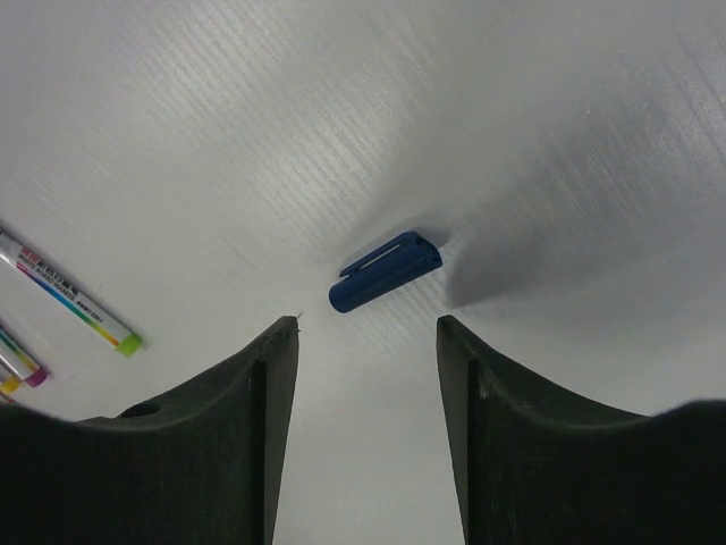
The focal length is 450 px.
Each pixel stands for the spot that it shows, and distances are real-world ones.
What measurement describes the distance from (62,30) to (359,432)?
185mm

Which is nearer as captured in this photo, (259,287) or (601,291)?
(601,291)

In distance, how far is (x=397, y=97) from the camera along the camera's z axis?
0.120m

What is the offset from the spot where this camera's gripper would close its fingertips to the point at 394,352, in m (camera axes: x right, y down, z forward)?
(0.010, 0.013, 0.022)

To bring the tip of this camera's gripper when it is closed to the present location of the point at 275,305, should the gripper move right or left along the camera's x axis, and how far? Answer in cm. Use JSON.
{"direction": "left", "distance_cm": 3.6}

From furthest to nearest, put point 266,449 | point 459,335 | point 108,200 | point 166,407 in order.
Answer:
1. point 108,200
2. point 459,335
3. point 266,449
4. point 166,407

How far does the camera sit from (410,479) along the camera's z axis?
21.4 cm

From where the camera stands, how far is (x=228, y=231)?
0.160 meters

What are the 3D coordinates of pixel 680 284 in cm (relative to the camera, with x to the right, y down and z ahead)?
(8.9, 0.2, 12.7)

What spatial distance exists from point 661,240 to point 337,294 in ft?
0.322

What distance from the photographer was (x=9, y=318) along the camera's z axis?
0.760 feet

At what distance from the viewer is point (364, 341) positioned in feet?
0.563

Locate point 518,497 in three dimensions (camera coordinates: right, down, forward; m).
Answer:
(0.023, 0.034, 0.068)

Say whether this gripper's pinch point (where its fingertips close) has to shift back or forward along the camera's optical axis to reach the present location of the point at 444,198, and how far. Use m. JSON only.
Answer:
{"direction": "back", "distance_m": 0.018}

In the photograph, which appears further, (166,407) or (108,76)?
(108,76)

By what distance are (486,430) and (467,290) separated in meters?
0.067

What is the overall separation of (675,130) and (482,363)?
2.90 inches

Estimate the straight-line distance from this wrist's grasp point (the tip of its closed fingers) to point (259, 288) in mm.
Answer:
48

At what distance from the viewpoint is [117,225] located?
17.4cm

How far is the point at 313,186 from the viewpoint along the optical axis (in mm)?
141

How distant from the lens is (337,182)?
0.138 m

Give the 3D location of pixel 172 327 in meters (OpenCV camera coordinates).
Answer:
(-0.089, 0.022, 0.199)

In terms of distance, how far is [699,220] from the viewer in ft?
0.381

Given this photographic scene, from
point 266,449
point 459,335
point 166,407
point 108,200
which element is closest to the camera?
point 166,407

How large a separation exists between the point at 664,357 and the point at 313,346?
0.124 metres

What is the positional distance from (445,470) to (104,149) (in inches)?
7.51

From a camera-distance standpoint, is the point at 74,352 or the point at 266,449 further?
the point at 74,352
